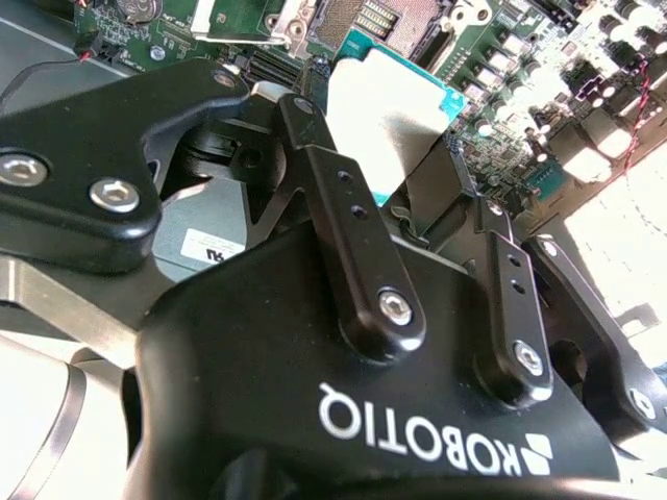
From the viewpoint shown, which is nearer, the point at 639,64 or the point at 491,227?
the point at 491,227

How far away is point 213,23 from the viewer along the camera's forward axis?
0.682 feet

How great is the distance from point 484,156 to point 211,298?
23.1 centimetres

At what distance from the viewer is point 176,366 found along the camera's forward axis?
6.0 cm

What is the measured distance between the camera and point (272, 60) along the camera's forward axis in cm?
22.5

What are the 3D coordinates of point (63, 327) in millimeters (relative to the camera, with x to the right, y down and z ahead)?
(-51, 16, 77)

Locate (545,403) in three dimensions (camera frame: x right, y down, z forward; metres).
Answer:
(0.044, 0.033, 0.085)

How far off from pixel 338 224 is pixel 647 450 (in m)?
0.088

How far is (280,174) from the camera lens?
123 millimetres

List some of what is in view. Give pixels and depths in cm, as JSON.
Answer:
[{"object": "cpu", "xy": [391, 103], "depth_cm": 16.2}]

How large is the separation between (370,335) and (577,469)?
0.048 m

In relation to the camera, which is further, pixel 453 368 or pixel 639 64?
pixel 639 64

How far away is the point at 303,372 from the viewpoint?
6.6 centimetres

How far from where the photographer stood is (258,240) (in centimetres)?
12.0

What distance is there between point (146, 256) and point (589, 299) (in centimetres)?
12.0

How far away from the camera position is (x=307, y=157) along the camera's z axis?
98 millimetres

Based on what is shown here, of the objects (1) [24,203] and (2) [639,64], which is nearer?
(1) [24,203]

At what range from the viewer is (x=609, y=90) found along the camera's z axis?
0.234 meters
